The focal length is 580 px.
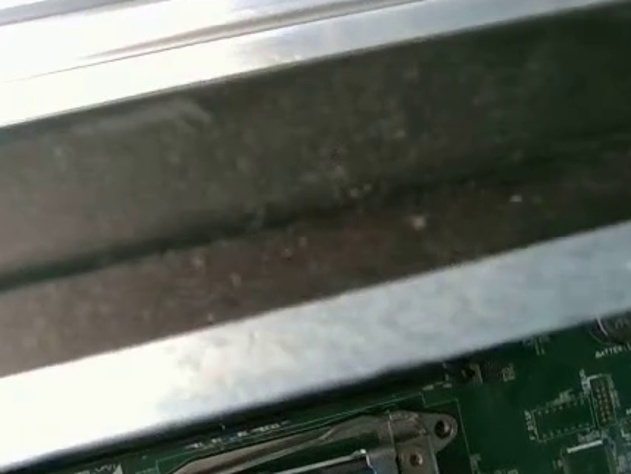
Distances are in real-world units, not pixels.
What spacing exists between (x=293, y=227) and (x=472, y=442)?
6.86 inches

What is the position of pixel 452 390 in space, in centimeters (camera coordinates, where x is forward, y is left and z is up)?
(18.6, -4.4, -5.0)

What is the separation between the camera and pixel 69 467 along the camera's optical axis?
6.62 inches

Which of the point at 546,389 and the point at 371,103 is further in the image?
the point at 546,389

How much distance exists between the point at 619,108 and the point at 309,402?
6.07 inches

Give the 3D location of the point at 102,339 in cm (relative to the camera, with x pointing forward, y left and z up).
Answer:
(3.2, 1.2, -0.6)

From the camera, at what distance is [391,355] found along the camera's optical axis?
0.034 meters

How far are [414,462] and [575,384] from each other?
61 mm

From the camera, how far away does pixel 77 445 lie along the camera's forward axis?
0.032 meters

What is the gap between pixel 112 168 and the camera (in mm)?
31

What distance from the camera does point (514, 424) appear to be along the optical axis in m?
0.188

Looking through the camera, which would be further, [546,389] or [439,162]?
[546,389]

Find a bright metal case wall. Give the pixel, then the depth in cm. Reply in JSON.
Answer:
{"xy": [268, 351], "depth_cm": 3.3}

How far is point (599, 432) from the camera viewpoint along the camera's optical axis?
7.52 inches

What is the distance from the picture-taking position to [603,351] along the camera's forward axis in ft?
0.634

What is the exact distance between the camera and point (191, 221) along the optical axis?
0.105 ft

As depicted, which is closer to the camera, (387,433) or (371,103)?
(371,103)
